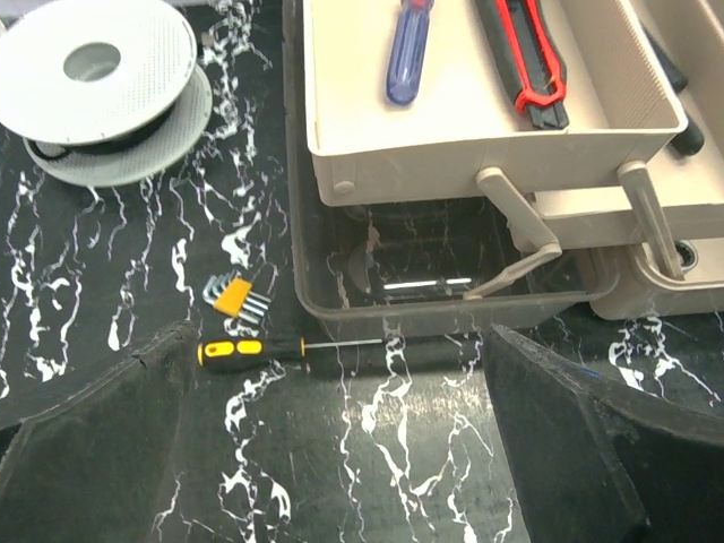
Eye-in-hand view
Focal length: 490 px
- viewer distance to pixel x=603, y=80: 27 cm.
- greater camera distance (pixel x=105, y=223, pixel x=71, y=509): Pixel x=105, y=223.
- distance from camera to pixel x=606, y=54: 27 cm.
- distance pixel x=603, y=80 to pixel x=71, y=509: 30 cm.
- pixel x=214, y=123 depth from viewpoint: 51 cm.
